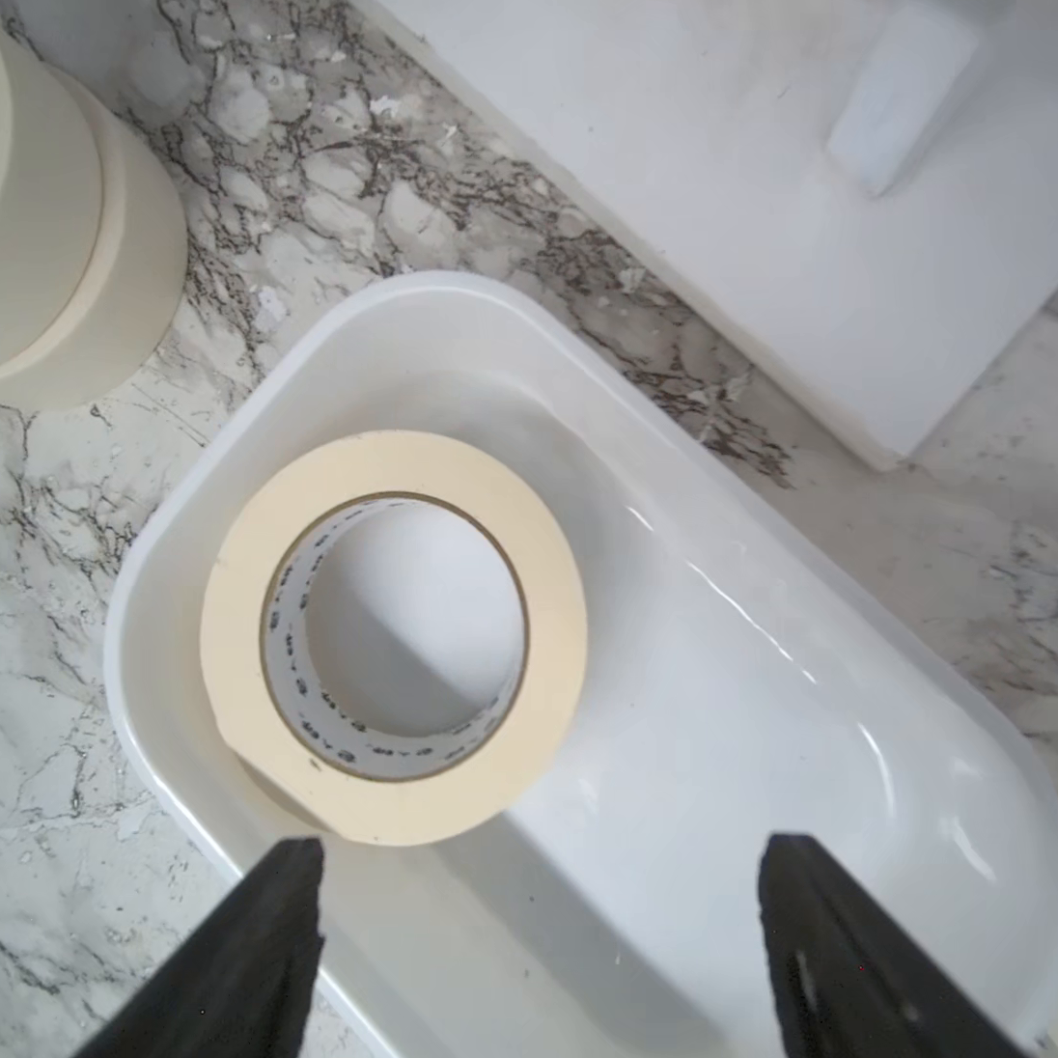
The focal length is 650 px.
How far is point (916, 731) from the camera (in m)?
0.191
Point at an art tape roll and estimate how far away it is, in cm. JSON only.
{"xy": [403, 788], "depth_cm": 17.8}
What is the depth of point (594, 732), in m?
0.223
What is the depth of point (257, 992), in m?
0.077
